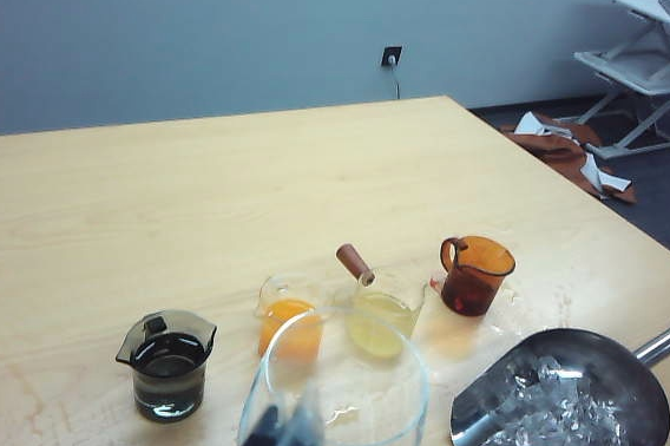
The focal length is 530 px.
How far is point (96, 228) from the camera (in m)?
0.542
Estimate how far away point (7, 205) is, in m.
0.546
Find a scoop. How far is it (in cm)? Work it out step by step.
Position in the image: (562, 413)
Opposite edges: (451, 426), (664, 395)
Size in pixels = sqrt((664 - 451)^2 + (426 - 395)^2) = 215 px
Real size: about 17.0 cm
Depth = focal length * real size / size in pixels = 530 * 17.0 / 215 = 41.9 cm
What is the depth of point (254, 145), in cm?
73.0
